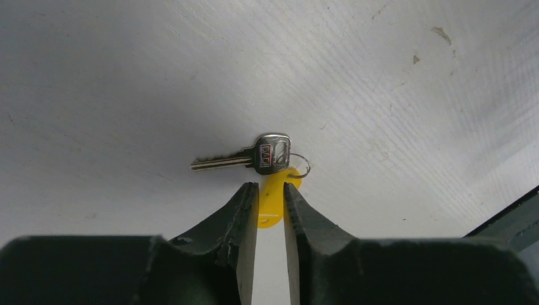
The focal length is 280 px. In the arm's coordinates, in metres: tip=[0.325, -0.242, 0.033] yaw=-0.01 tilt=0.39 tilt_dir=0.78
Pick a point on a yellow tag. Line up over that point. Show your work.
Yellow tag: at (270, 204)
Where the gripper would land: (266, 179)
Gap right in the image: about 0.002 m
Gap up in the image: about -0.019 m
Image right, in the arm's axes = (cos(yaw), sin(yaw)) = (cos(-0.01), sin(-0.01)) = (1.000, -0.010)
Image up, in the arm's axes = (-sin(yaw), cos(yaw)) = (0.010, 1.000)
Move = gap right * image right + gap up * image up = 0.002 * (1.000, -0.010) + (-0.019) * (0.010, 1.000) = (0.002, -0.019) m
New position = tip + move = (0.325, -0.242) + (0.002, -0.019) = (0.327, -0.261) m
Distance to move = sqrt(0.002^2 + (-0.019)^2) = 0.019 m
Lined up before moving (within 0.02 m)? 0.019 < 0.02, so yes
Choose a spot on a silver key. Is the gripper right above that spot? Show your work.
Silver key: at (260, 157)
Where the gripper would land: (266, 179)
Gap right in the image: about -0.003 m
Gap up in the image: about 0.016 m
Image right, in the arm's axes = (cos(yaw), sin(yaw)) = (cos(-0.01), sin(-0.01)) = (1.000, -0.010)
Image up, in the arm's axes = (-sin(yaw), cos(yaw)) = (0.010, 1.000)
Move = gap right * image right + gap up * image up = -0.003 * (1.000, -0.010) + 0.016 * (0.010, 1.000) = (-0.003, 0.016) m
New position = tip + move = (0.325, -0.242) + (-0.003, 0.016) = (0.322, -0.226) m
Distance to move = sqrt((-0.003)^2 + 0.016^2) = 0.016 m
Lined up (within 0.02 m)? 0.016 < 0.02, so yes
